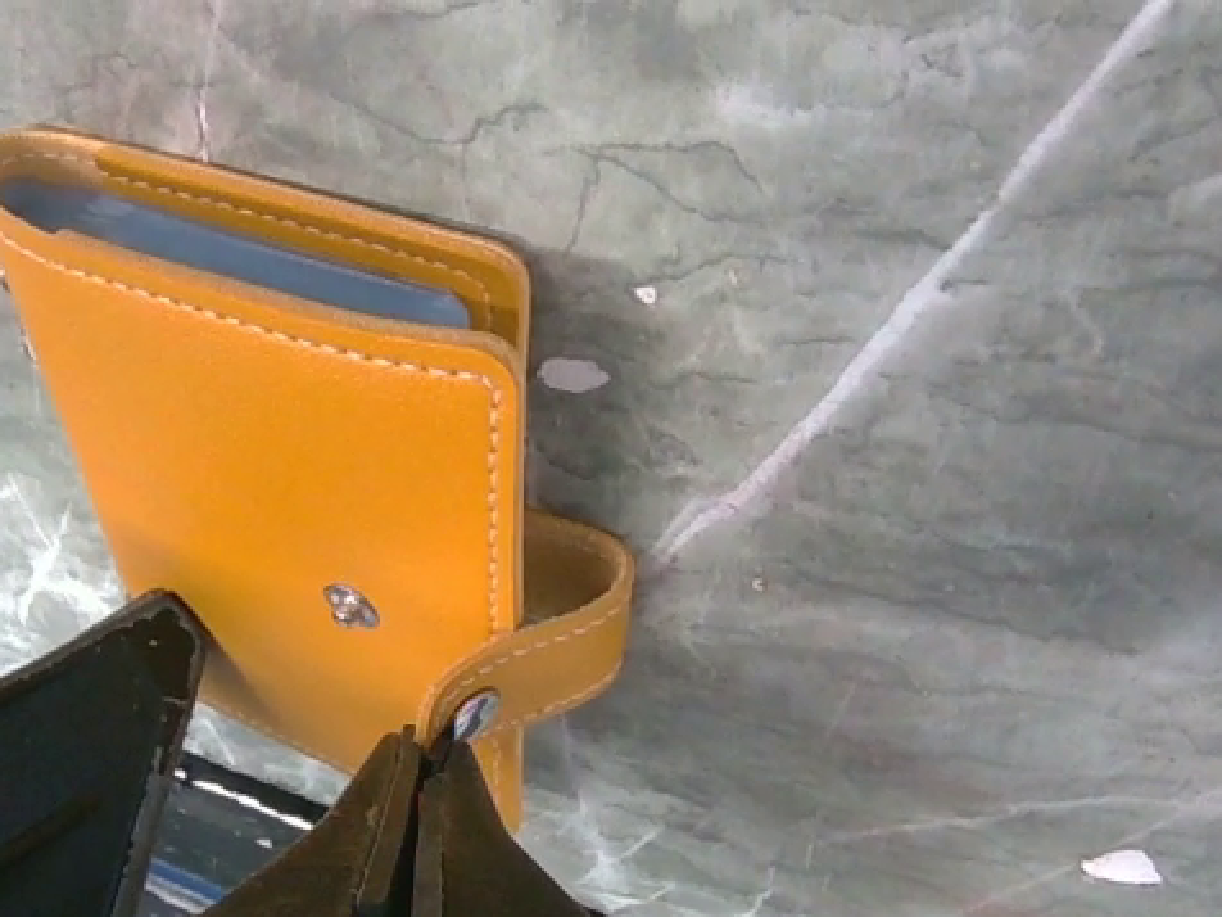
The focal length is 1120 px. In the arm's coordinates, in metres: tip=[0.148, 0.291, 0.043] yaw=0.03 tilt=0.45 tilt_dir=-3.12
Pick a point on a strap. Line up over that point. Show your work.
Strap: at (548, 666)
Going straight down, the gripper lands at: (469, 676)
Offset right in the image: about 0.012 m
Offset up in the image: about 0.012 m
Image right, in the arm's axes = (cos(yaw), sin(yaw)) = (cos(0.03), sin(0.03)) = (1.000, 0.030)
Image up, in the arm's axes = (-sin(yaw), cos(yaw)) = (-0.030, 1.000)
Move = offset right * image right + offset up * image up = 0.012 * (1.000, 0.030) + 0.012 * (-0.030, 1.000) = (0.012, 0.012) m
Target = tip + move = (0.148, 0.291) + (0.012, 0.012) = (0.160, 0.303) m
Length of the move = sqrt(0.012^2 + 0.012^2) = 0.017 m
Lined up before the move (within 0.02 m)? 0.017 < 0.02, so yes
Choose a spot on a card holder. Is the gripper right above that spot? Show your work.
Card holder: at (291, 425)
Going straight down, the gripper lands at: (469, 676)
Offset right in the image: about -0.023 m
Offset up in the image: about 0.038 m
Image right, in the arm's axes = (cos(yaw), sin(yaw)) = (cos(0.03), sin(0.03)) = (1.000, 0.030)
Image up, in the arm's axes = (-sin(yaw), cos(yaw)) = (-0.030, 1.000)
Move = offset right * image right + offset up * image up = -0.023 * (1.000, 0.030) + 0.038 * (-0.030, 1.000) = (-0.024, 0.037) m
Target = tip + move = (0.148, 0.291) + (-0.024, 0.037) = (0.124, 0.328) m
Length of the move = sqrt((-0.024)^2 + 0.037^2) = 0.044 m
Lined up (within 0.02 m)? 0.044 >= 0.02, so no
